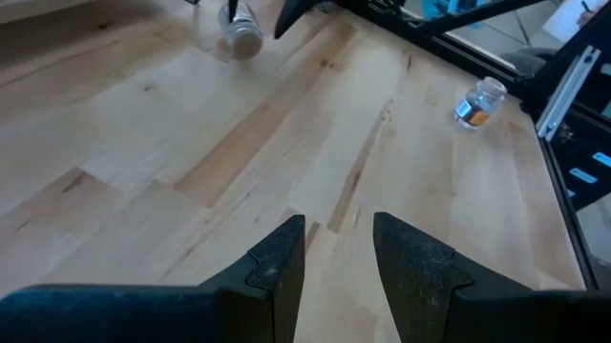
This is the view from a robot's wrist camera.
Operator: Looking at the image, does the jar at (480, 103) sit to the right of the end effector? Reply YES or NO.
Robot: YES
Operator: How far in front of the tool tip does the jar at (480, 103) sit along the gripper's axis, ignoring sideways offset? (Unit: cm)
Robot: 29.7 cm
